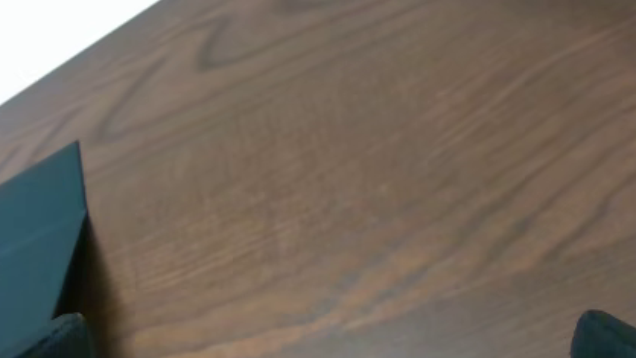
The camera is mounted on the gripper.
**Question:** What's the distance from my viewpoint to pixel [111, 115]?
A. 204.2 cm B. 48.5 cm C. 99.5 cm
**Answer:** B

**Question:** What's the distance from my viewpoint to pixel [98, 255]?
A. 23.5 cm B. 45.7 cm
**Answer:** B

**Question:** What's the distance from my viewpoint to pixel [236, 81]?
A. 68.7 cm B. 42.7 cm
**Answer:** B

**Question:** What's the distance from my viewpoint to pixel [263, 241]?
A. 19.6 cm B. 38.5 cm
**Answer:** B

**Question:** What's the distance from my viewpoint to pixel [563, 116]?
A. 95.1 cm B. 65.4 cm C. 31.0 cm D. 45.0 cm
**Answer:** C

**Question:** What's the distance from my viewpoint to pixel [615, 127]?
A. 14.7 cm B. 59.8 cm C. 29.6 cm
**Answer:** C

